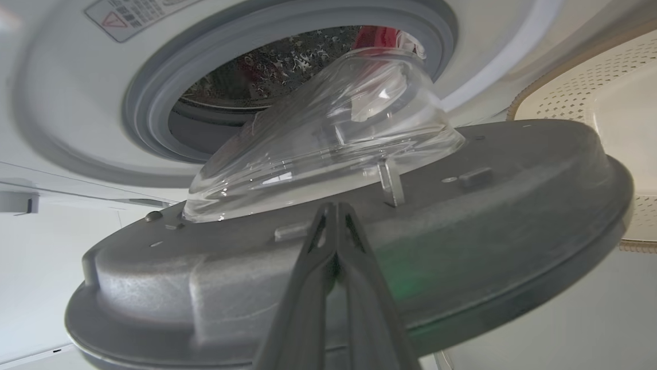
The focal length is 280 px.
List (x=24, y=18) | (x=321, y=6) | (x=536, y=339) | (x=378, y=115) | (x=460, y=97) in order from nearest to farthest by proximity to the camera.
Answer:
(x=24, y=18)
(x=321, y=6)
(x=378, y=115)
(x=460, y=97)
(x=536, y=339)

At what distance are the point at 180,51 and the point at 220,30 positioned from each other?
0.026 meters

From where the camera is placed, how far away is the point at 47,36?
0.115 m

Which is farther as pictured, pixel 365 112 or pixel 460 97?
pixel 460 97

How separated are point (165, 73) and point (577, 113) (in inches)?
17.42

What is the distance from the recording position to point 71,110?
0.172m

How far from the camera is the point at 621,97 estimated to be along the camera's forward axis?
1.014 ft

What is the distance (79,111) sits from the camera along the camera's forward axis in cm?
17.5

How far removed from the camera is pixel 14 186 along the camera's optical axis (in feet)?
0.818

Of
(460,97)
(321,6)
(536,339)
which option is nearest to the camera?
(321,6)

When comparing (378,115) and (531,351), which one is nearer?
(378,115)

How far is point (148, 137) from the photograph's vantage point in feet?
0.777

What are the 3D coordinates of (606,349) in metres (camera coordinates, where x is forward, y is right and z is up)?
(0.427, 0.460, -0.270)

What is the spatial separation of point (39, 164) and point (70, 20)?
0.177 m

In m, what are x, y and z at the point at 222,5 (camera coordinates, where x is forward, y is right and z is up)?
(0.137, -0.050, 0.084)

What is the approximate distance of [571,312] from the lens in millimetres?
493

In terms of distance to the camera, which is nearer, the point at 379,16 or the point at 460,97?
the point at 379,16

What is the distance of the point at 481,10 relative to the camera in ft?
0.604

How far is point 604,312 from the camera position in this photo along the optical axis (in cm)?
42.6

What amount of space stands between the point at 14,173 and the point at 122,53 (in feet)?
0.607

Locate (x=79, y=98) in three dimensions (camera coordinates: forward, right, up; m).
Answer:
(0.165, -0.147, 0.051)

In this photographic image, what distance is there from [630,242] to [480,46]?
0.366 metres

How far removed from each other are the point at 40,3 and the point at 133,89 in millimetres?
78
